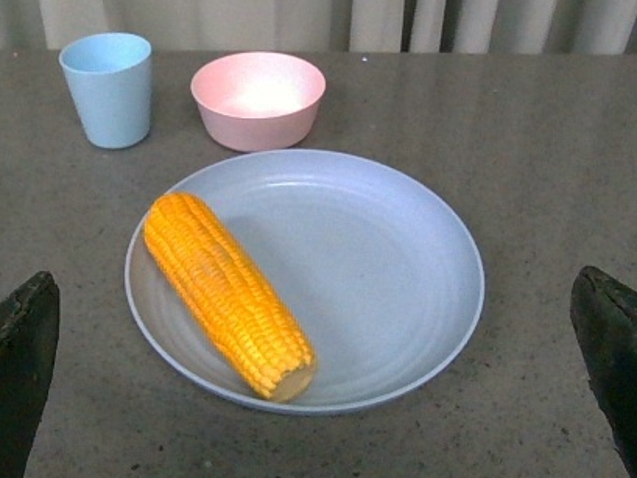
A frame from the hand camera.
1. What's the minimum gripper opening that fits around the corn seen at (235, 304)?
4.5 centimeters
